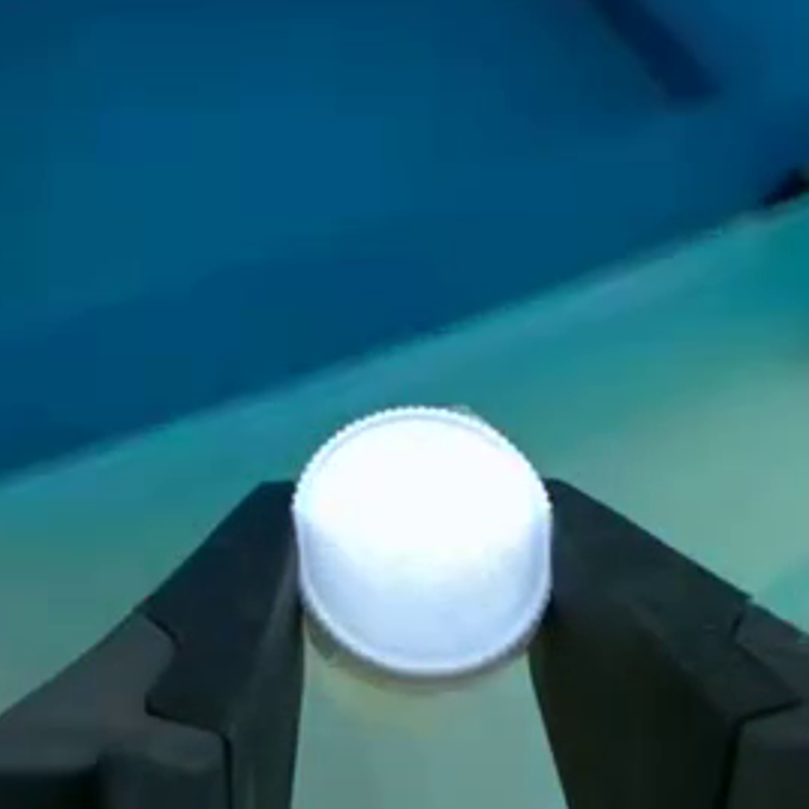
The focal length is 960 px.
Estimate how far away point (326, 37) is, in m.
0.26
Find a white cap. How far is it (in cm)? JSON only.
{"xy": [419, 506], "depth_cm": 9.2}
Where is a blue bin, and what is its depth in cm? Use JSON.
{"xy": [145, 109], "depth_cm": 23.8}
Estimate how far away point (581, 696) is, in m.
0.09
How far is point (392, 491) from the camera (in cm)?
9.2
